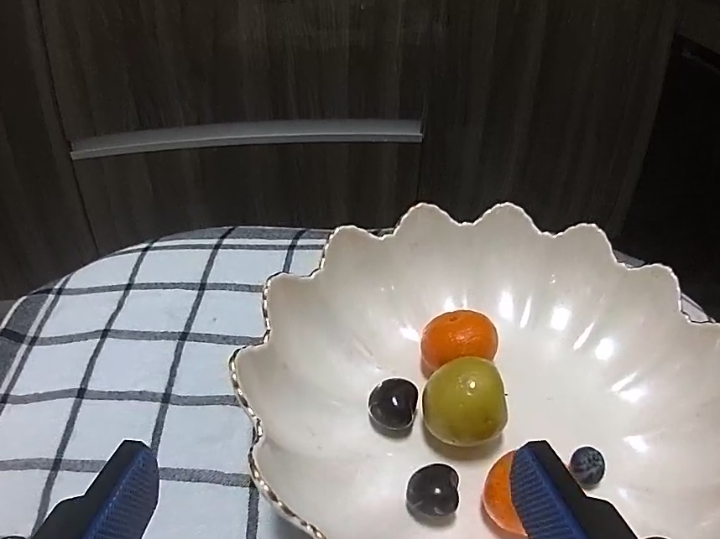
Question: To get rid of the blueberry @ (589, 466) with a single half-width crop, which side should I cut away, left or right?
Answer: right

Question: With x set to the glossy dark plum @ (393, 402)'s center column, would img[:, :x] contain the blueberry's center?
Answer: no

Question: Suppose the image were accidentally flipped left-to-right. On which side of centre would the white scalloped bowl @ (602, 365) then be, left or right?
Answer: left

Question: Poking the white scalloped bowl @ (602, 365) so it moves away from the image's vertical centre line: left or right side?
Answer: left

